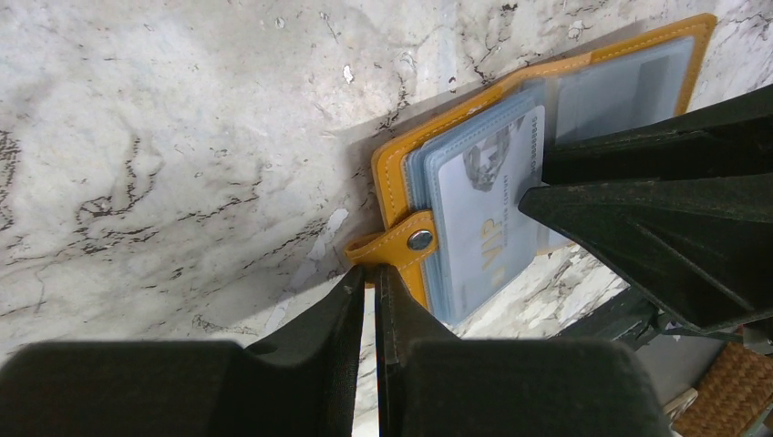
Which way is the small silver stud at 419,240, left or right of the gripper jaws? right
